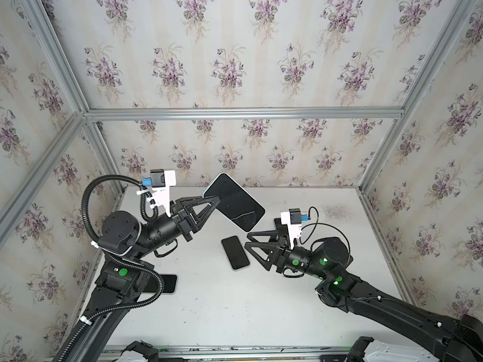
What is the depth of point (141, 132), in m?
1.094
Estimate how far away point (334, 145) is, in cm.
114.5
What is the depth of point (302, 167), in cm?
121.9
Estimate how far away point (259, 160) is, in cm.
119.8
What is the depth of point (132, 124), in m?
1.066
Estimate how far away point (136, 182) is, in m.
0.492
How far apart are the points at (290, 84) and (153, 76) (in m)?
0.501
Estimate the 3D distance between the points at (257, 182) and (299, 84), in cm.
47.5
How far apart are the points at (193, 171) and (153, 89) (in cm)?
38.8
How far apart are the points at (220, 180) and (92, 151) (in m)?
0.777
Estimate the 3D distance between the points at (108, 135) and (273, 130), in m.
0.709
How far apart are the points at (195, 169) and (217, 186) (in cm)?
71.3
